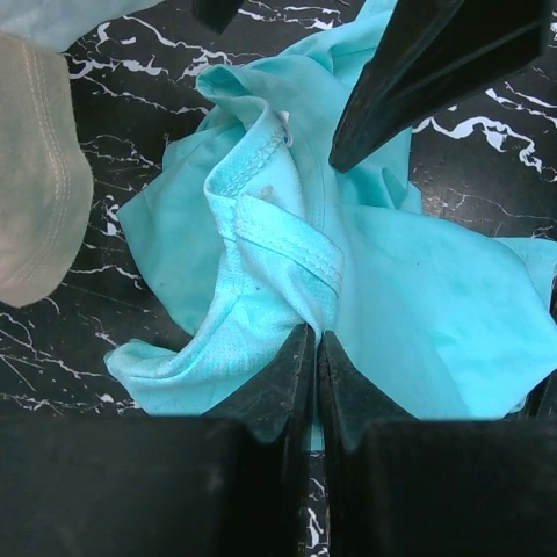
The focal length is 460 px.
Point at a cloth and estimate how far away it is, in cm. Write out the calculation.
Location: (23, 171)
Edge pixels: (25, 42), (25, 304)
Size in the image = 304 - 42 = 262 px
Physical size ~ 11.0 cm
Distance from the camera = focal length * physical size / size in the image = 460 * 11.0 / 262 = 19.3 cm
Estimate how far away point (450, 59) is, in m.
0.138
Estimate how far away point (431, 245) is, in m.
0.312
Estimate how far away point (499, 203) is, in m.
0.363
